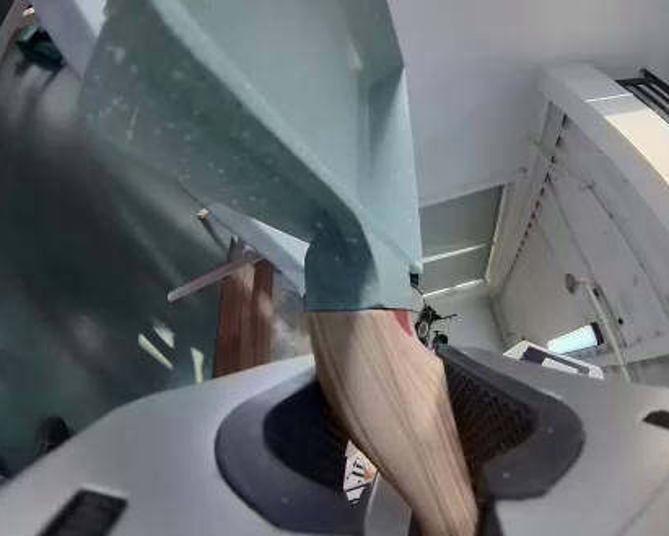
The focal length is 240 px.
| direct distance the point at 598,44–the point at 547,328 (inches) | 147.0 |
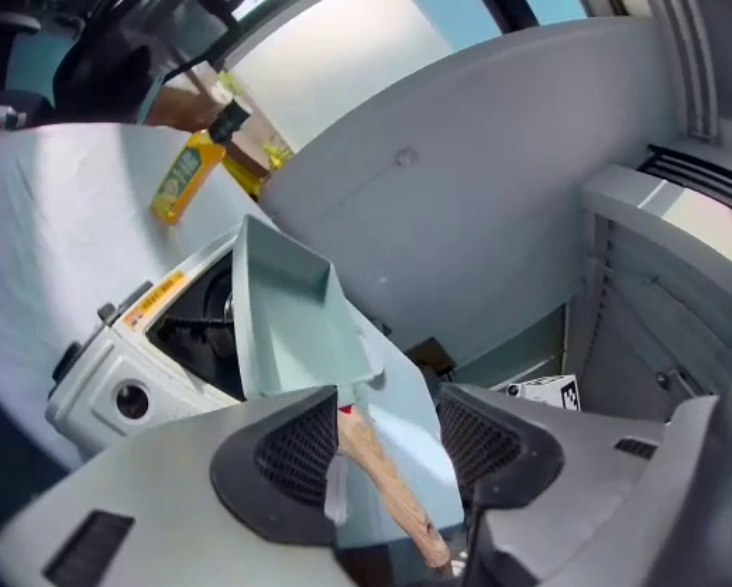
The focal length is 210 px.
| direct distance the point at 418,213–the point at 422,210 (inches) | 1.2 |
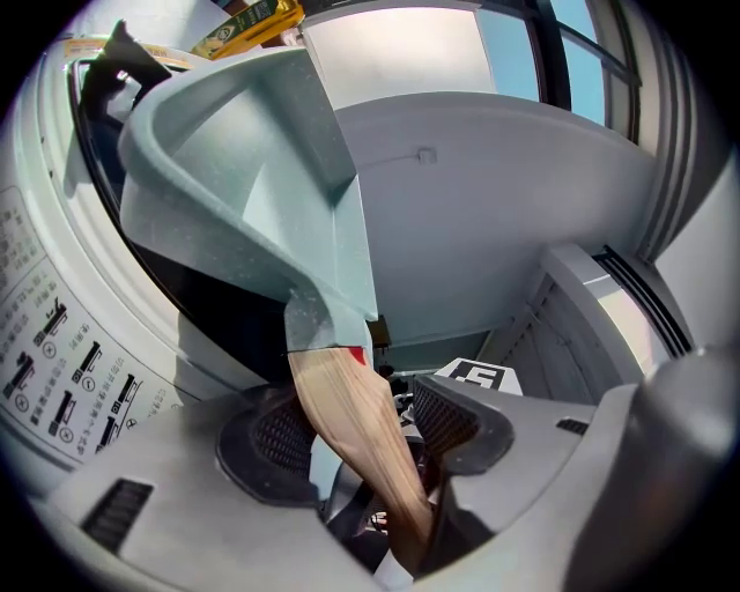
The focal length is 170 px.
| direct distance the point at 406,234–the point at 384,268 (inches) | 13.6 |
